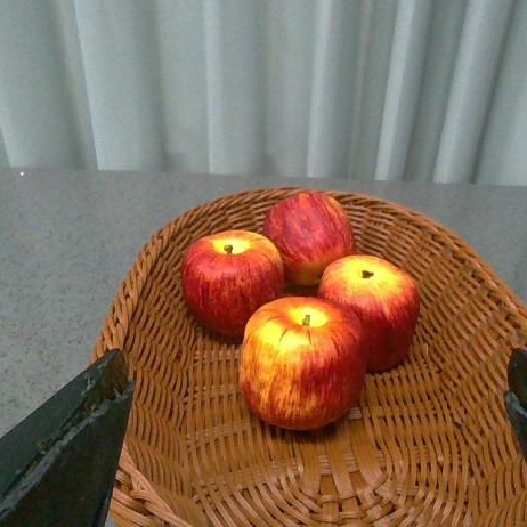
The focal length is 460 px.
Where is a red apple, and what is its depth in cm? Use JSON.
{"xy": [369, 284], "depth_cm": 28.1}
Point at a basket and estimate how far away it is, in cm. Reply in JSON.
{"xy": [424, 453], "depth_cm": 24.4}
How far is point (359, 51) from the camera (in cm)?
59.7
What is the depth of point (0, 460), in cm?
6.5
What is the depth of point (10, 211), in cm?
53.4
